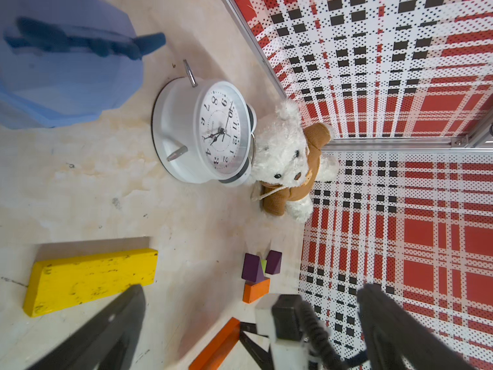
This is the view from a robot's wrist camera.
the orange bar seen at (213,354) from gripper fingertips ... 24 centimetres
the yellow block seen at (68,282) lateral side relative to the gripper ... left
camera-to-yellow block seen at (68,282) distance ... 15 centimetres
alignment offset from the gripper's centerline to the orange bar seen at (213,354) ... left: 5 centimetres / down: 22 centimetres
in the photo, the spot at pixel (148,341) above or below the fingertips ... below
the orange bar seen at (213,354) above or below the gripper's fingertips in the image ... below
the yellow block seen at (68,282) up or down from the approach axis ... down
